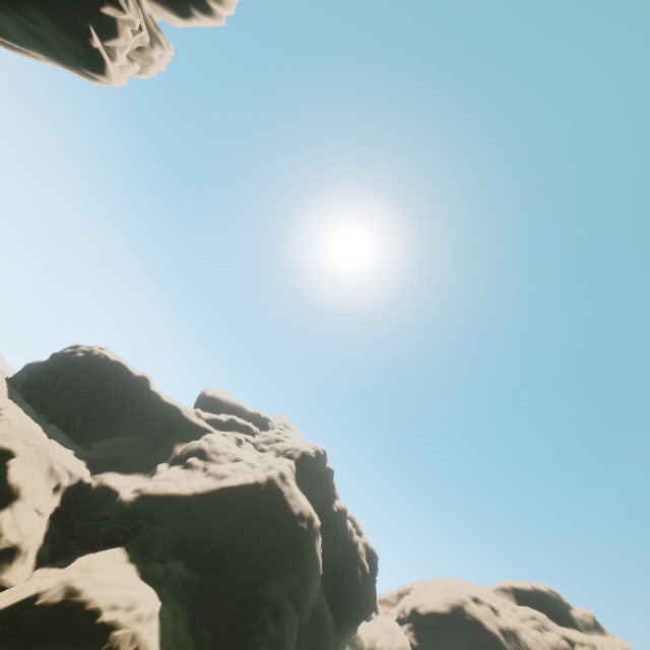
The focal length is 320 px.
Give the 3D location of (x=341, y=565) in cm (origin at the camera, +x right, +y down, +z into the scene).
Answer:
(277, 3977, 5381)

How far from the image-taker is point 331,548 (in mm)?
54156

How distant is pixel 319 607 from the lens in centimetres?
4372

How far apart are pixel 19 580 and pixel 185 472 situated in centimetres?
1583

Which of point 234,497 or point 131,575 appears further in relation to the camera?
point 234,497

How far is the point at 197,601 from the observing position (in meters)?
29.2

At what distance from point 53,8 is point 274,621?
1973 inches

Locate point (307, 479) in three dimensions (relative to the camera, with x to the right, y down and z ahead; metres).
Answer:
(-2.81, 24.48, 51.38)

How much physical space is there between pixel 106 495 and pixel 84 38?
35.8 meters

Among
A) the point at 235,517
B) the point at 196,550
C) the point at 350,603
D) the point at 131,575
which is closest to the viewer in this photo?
the point at 131,575

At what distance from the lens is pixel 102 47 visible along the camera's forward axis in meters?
19.1

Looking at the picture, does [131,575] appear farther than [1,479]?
Yes

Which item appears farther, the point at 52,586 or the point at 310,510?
the point at 310,510

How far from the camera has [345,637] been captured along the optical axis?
5188 cm

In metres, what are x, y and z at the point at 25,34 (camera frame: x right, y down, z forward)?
(-17.49, -17.01, 19.00)

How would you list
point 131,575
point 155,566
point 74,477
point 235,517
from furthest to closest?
point 235,517 → point 74,477 → point 155,566 → point 131,575

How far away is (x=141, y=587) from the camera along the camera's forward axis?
24.0 metres

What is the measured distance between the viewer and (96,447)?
3775 cm

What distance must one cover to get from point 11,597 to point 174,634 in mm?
11288

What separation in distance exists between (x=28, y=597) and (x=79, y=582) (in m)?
2.53

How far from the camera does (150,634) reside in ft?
71.7

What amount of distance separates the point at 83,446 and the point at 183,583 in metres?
25.1

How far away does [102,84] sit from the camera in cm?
2280
